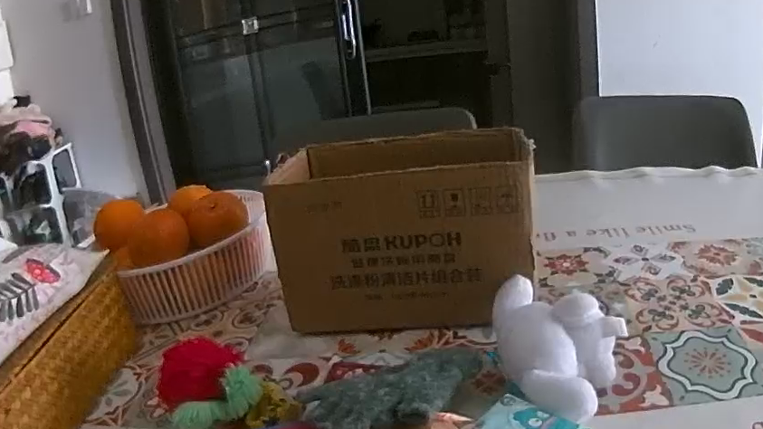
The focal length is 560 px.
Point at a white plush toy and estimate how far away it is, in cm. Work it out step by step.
Position in the image: (554, 351)
Endpoints: (496, 334), (615, 367)
Size in pixels = √((615 − 496)² + (367 − 334)²) = 123 px
Physical size ≈ 9.4 cm
Distance = focal length × physical size ÷ size in pixels = 560 × 9.4 ÷ 123 = 42.8 cm
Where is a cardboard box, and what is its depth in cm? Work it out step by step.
Position in the image: (394, 233)
Endpoints: (272, 239), (531, 223)
Size in pixels = √((531 − 272)² + (239 − 223)²) = 259 px
Physical size ≈ 22.5 cm
Distance = focal length × physical size ÷ size in pixels = 560 × 22.5 ÷ 259 = 48.6 cm
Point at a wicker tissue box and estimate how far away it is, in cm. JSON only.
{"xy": [22, 416], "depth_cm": 33.6}
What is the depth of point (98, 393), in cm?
44.7
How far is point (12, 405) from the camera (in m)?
0.33
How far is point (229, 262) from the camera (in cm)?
58.2
